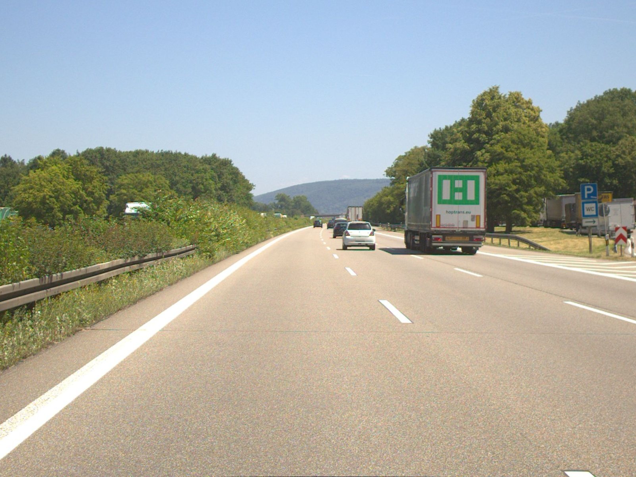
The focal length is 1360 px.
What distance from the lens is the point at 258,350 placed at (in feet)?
51.6

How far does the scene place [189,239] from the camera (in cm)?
4023

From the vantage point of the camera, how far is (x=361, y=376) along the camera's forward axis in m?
13.3

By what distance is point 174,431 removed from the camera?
984cm

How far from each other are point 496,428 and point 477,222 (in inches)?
2023

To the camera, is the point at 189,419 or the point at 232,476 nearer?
the point at 232,476

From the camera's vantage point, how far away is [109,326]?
18798 mm

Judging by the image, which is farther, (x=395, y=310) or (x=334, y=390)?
(x=395, y=310)

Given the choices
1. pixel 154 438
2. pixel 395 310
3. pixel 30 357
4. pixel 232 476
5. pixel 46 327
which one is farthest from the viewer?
pixel 395 310

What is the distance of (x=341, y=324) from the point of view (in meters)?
19.7

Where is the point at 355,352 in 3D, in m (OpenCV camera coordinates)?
(0.42, 1.30, 15.63)

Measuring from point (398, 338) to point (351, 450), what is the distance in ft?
28.5

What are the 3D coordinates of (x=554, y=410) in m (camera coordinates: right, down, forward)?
(1.91, 1.39, 11.02)

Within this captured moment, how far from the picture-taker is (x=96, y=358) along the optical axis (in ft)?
48.0

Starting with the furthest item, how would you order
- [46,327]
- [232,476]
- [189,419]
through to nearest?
[46,327] > [189,419] > [232,476]

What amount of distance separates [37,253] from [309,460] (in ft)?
30.3

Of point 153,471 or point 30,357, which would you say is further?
point 30,357

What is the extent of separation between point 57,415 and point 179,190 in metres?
37.3

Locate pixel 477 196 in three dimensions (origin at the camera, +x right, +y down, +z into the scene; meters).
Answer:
(7.14, -1.87, 61.07)

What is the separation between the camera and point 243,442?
928cm

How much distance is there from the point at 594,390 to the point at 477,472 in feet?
13.9

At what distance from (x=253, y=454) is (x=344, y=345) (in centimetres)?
771

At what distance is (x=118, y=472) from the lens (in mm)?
8198
